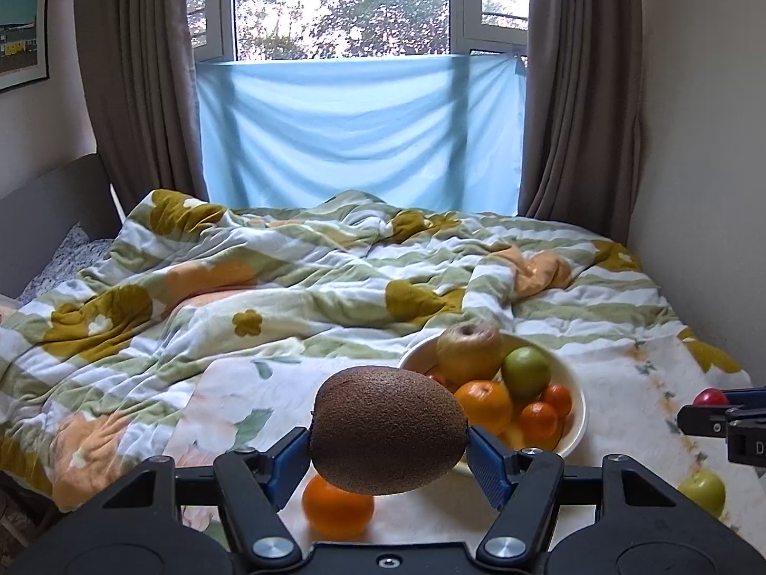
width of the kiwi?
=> The kiwi: about 5.5cm.
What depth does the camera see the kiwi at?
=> Roughly 12.5cm from the viewpoint.
